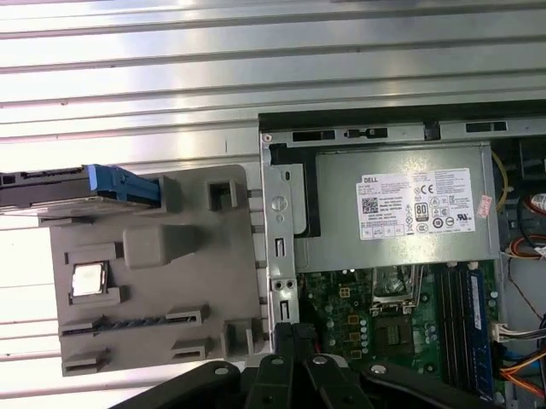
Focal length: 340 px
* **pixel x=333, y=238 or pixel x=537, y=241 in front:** pixel x=333, y=238
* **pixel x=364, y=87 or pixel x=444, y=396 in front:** pixel x=444, y=396
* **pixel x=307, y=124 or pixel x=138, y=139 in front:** pixel x=307, y=124
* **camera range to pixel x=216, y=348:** 36.0 cm
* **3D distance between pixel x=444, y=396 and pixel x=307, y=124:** 16.0 cm
